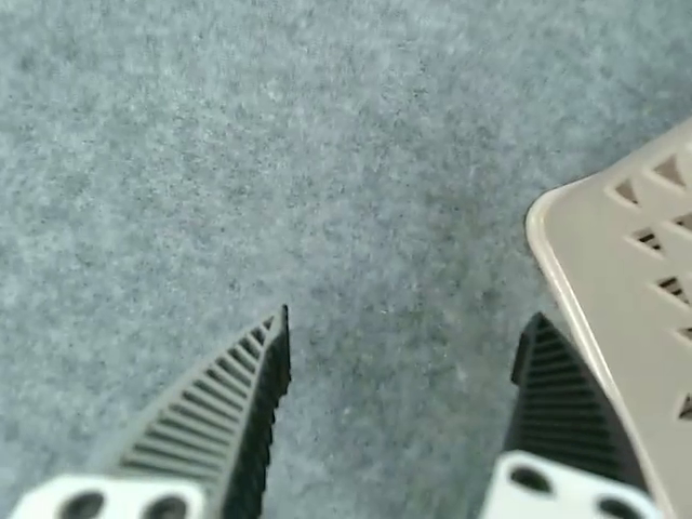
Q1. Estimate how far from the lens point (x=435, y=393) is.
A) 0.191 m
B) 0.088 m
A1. A

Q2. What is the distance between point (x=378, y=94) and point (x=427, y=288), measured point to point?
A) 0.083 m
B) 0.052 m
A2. A

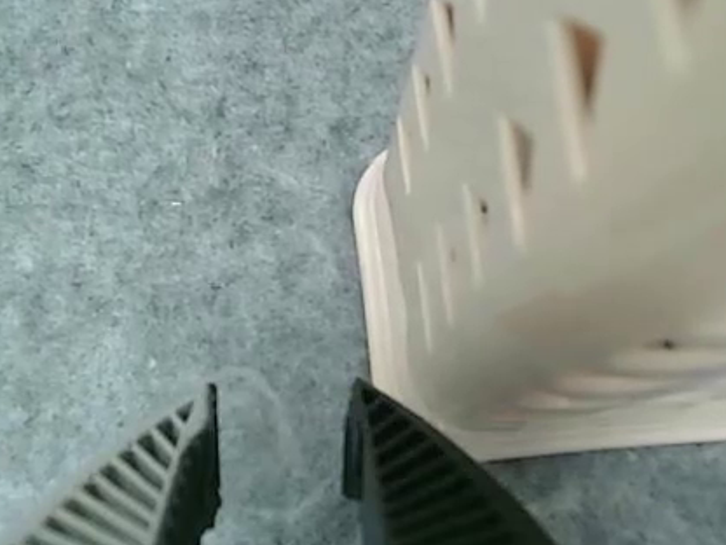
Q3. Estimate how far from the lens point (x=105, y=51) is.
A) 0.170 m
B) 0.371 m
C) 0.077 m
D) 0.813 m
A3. A

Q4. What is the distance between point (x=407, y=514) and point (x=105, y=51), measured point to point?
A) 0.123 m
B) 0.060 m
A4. A

